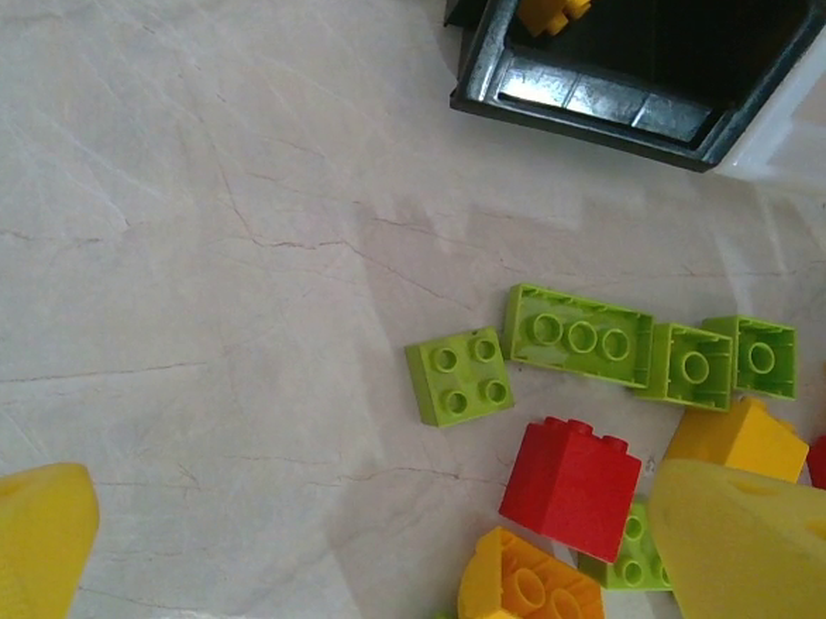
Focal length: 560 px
1. The black container @ (680,54) should sit in the middle of the final image. Trimming is not allowed, only adding canvas: which side, left or right?
A: left B: right
B
2. Starting from the middle of the photo, should the arm slide left or right to touch the black container @ (680,54)?
A: right B: left
A
